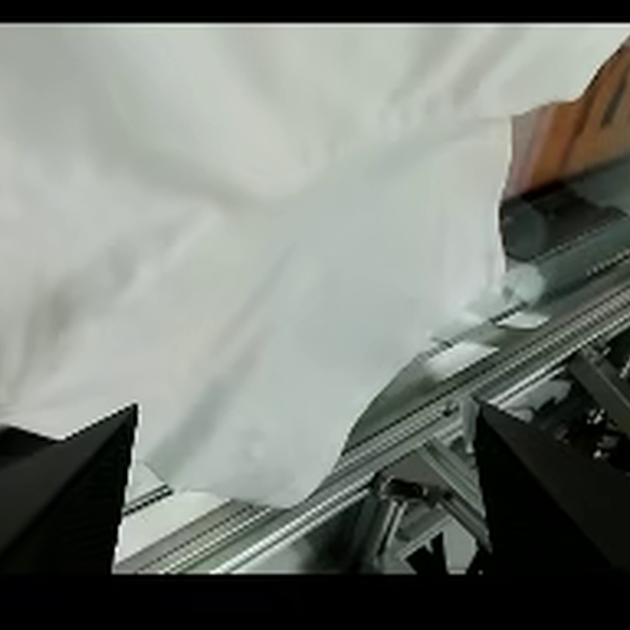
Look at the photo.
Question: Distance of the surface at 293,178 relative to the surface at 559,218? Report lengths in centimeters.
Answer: 25.5

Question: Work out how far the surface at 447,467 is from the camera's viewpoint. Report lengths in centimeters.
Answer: 44.6

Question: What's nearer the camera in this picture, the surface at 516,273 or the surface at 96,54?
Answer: surface at 96,54

